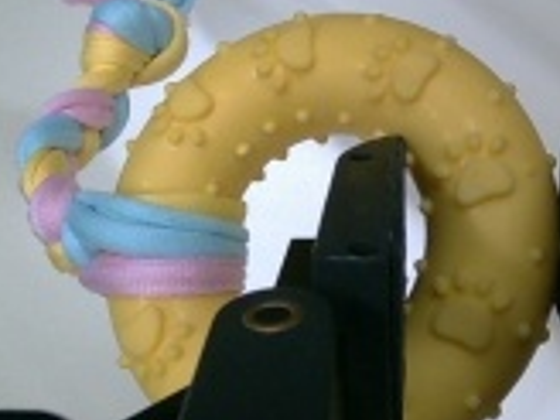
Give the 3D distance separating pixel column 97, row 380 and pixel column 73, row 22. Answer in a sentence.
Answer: The distance is about 13.9 centimeters.
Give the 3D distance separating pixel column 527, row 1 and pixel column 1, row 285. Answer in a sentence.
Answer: The distance is about 22.4 centimeters.
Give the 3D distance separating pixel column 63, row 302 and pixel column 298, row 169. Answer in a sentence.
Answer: The distance is about 10.8 centimeters.
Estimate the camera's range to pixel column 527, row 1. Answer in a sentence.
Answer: I'd estimate 20.7 centimeters.
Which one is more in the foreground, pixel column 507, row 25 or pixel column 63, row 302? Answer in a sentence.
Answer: Pixel column 507, row 25 sits closer.
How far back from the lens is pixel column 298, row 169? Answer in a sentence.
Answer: I'd say 31.6 centimeters.
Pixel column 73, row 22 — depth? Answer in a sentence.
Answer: That's 30.8 centimeters.
